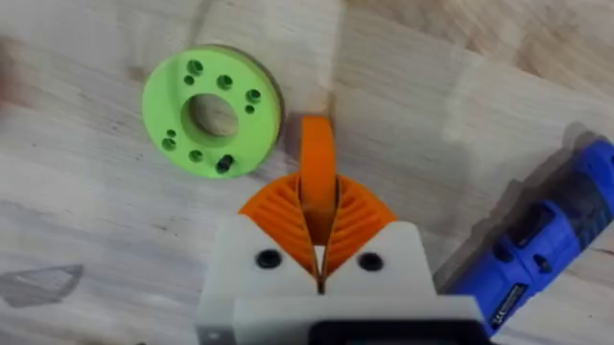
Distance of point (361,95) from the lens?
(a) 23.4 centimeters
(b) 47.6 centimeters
(a)
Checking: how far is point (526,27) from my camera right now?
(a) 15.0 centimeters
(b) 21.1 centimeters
(b)
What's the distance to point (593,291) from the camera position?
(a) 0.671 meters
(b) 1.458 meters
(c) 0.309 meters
(c)
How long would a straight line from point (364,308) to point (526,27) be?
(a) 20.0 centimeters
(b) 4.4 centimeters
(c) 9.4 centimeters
(a)
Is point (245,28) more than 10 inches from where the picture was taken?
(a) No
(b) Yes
(a)
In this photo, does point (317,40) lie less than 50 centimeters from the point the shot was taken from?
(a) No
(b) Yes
(b)
